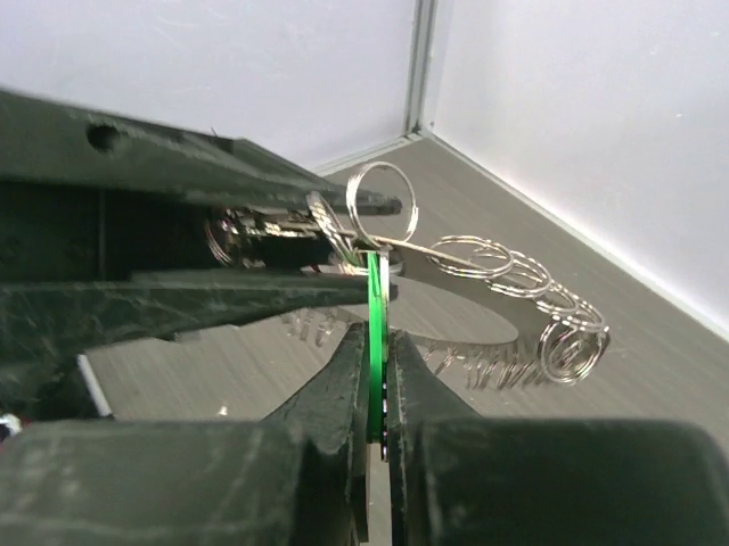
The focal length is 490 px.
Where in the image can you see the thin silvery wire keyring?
[379,164]

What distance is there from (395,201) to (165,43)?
661mm

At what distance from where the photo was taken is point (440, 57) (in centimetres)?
93.3

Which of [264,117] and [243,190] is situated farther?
[264,117]

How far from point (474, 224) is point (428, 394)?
29.60 inches

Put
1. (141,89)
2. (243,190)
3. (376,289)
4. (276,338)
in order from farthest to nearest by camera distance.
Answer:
(141,89) → (276,338) → (243,190) → (376,289)

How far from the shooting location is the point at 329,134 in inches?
36.77

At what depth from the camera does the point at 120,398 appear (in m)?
0.579

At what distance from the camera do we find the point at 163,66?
69.0 cm

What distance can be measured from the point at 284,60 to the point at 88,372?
0.534m

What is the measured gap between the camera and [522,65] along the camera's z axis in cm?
79.1

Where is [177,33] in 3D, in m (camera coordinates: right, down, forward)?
(-0.250, -0.321, 0.674)

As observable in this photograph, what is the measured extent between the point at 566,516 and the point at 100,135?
137 millimetres

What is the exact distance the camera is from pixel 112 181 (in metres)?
0.129

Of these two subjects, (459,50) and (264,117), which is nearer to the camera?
(264,117)

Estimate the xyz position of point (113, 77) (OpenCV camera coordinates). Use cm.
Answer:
(-32.8, -25.6, 66.3)

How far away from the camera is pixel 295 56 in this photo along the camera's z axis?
796mm

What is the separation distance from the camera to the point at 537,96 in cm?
79.2
